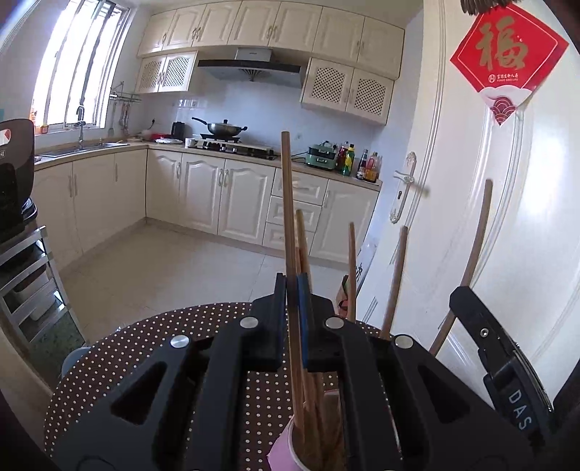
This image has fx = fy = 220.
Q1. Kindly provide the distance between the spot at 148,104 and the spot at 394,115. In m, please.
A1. 2.508 m

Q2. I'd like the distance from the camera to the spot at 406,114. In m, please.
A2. 1.270 m

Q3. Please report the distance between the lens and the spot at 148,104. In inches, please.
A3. 73.8 in

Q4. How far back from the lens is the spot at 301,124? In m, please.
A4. 1.949 m

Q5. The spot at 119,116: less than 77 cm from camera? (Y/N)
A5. N

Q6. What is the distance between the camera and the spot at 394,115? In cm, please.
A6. 147.2 cm

